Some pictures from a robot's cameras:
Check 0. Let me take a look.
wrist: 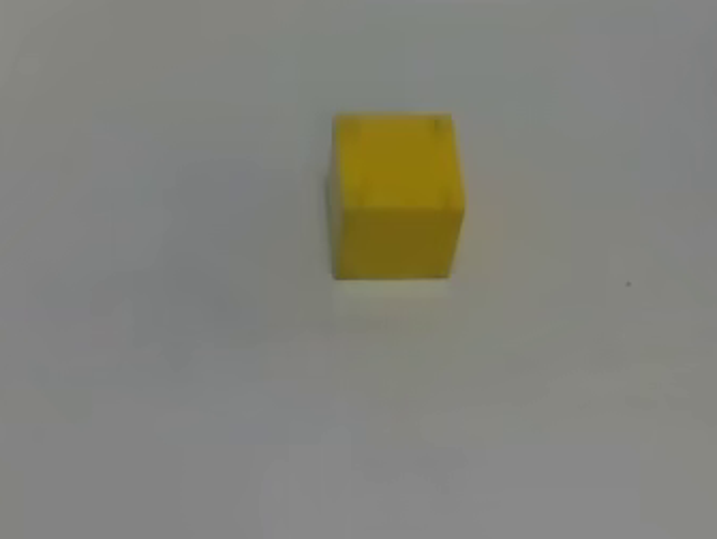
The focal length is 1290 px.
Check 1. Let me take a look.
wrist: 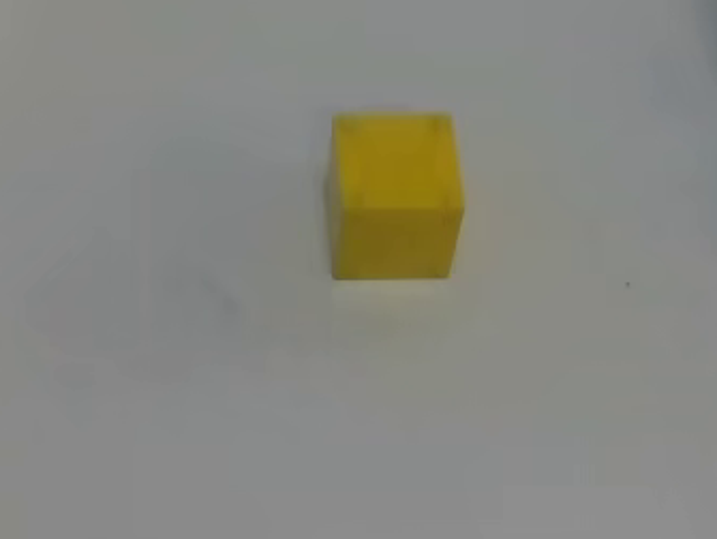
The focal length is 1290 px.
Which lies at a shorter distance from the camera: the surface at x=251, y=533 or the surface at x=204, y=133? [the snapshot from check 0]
The surface at x=251, y=533 and the surface at x=204, y=133 differ in depth, and the closer of them is the surface at x=251, y=533.
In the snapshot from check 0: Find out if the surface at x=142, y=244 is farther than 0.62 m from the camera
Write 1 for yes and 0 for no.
0
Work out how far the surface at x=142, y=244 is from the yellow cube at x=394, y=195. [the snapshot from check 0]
The yellow cube at x=394, y=195 lies at a distance from the surface at x=142, y=244 of about 0.093 m.
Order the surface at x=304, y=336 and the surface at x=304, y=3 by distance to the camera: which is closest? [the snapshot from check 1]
The surface at x=304, y=336 and the surface at x=304, y=3 differ in depth, and the closer of them is the surface at x=304, y=336.
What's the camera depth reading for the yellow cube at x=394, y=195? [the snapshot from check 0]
The depth of the yellow cube at x=394, y=195 is 0.412 m.
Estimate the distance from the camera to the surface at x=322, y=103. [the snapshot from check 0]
The distance from the camera to the surface at x=322, y=103 is 0.491 m.
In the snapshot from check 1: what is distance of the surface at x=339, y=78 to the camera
The camera is separated from the surface at x=339, y=78 by 0.500 m.
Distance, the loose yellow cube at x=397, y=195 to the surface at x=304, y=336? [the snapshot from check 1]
The real-world distance between the loose yellow cube at x=397, y=195 and the surface at x=304, y=336 is approximately 0.057 m.
